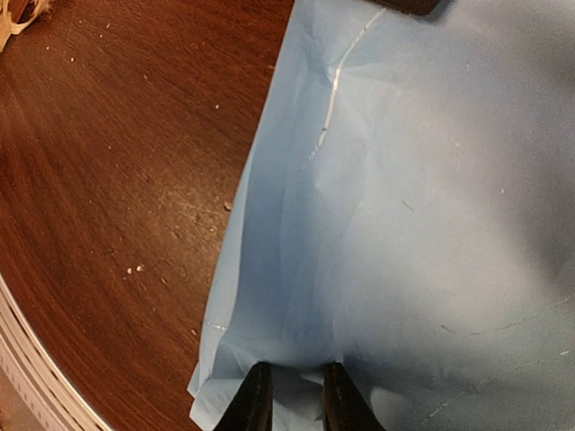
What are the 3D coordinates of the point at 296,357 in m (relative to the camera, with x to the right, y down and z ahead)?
(0.002, 0.047, 0.092)

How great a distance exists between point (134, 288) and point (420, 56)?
0.132m

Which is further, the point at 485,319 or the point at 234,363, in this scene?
the point at 234,363

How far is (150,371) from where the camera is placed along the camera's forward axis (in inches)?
4.54

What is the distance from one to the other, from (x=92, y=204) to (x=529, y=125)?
16.5cm

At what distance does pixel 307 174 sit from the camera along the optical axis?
0.086 m

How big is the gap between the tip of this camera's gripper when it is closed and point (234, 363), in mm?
23

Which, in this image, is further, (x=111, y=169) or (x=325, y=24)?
(x=111, y=169)

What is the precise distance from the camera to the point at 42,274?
5.21 inches

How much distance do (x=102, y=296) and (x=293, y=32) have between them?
0.133m

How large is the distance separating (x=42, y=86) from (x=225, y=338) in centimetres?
16.5

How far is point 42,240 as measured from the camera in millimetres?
129

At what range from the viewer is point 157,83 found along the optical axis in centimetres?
9.9

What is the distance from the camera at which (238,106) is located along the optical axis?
9.1 centimetres

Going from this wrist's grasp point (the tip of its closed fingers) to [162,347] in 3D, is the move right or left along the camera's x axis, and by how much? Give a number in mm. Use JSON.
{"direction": "left", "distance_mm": 56}

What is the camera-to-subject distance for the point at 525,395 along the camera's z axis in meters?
0.071

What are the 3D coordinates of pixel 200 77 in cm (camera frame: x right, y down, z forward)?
(-3.1, -4.6, 9.4)

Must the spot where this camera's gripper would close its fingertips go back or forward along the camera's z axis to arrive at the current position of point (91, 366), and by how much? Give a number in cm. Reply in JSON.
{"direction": "forward", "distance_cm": 3.7}

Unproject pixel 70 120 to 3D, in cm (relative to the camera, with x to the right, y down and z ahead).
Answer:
(-10.5, -4.4, 11.4)

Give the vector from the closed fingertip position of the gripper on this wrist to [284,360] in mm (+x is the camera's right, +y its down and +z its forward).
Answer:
(-4, -6, 2)

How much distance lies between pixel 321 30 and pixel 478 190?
0.065 metres

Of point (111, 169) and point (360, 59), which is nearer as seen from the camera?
point (360, 59)

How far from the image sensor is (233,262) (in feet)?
0.315

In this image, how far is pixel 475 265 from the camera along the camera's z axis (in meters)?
0.076

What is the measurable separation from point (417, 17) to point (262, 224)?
0.259 ft
